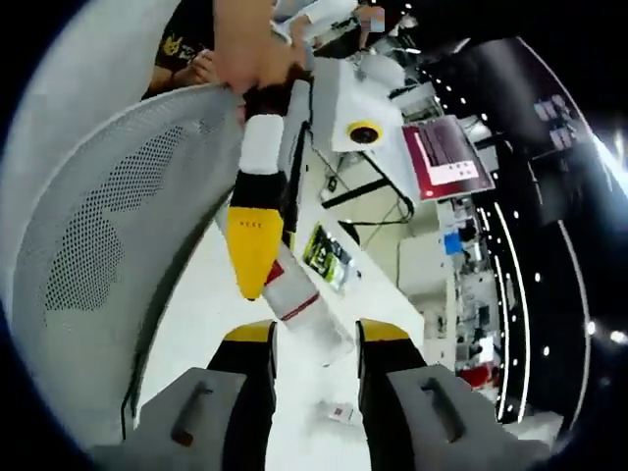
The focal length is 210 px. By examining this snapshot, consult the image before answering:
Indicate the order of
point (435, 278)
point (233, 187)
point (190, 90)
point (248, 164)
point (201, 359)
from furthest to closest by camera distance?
point (435, 278) > point (233, 187) > point (201, 359) > point (190, 90) > point (248, 164)

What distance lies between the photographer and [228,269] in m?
0.28

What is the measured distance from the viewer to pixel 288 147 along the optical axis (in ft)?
0.33

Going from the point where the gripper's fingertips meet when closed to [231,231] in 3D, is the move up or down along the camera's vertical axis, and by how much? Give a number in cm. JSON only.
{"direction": "up", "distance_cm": 5.6}

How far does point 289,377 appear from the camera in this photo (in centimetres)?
30.2

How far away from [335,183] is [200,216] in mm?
1830

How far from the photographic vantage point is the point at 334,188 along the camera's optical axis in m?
1.97

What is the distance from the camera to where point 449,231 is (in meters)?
2.73

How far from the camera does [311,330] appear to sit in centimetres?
10.8

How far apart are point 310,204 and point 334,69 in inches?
14.50

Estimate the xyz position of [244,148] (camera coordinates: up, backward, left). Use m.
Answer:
(0.041, -0.093, 0.035)

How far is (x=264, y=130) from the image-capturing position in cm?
9.2

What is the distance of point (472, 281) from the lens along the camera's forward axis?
421.3cm

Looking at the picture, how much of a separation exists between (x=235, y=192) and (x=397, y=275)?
2.98 meters

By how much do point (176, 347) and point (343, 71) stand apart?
33.3 cm

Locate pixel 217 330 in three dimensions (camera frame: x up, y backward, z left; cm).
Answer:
(-13.8, -24.3, 13.7)

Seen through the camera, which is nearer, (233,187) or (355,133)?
(355,133)

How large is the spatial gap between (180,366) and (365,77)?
0.36m

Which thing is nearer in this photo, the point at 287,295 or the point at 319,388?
the point at 287,295

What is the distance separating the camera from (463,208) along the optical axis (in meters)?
4.27

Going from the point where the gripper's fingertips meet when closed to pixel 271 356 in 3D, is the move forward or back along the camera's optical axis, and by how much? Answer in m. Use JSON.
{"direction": "back", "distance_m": 0.054}

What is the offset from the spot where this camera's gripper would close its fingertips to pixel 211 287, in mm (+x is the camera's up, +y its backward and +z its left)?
(-24, -129, 157)

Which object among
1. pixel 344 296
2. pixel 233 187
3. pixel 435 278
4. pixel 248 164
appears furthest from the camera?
pixel 435 278

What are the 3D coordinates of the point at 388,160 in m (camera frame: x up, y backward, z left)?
(0.169, -0.451, -0.171)

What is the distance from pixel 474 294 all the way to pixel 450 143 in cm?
546.0

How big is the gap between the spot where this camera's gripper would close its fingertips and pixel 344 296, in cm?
37.6
